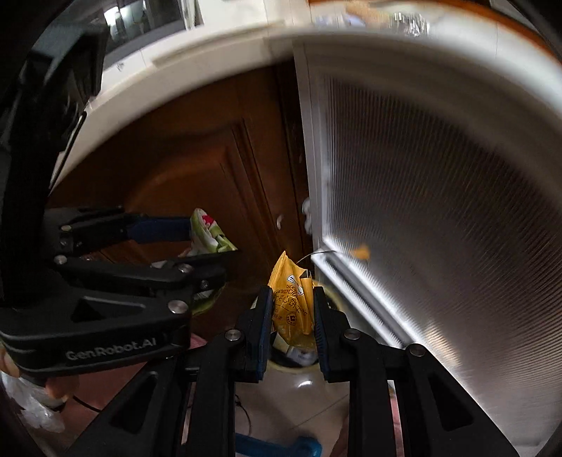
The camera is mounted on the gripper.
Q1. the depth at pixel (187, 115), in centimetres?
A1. around 18.1 centimetres

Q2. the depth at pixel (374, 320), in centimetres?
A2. around 28.6 centimetres

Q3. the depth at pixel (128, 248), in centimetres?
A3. around 24.1 centimetres

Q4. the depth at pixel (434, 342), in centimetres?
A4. around 22.1 centimetres

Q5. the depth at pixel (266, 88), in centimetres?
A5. around 20.4 centimetres

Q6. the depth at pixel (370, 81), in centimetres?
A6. around 12.1 centimetres

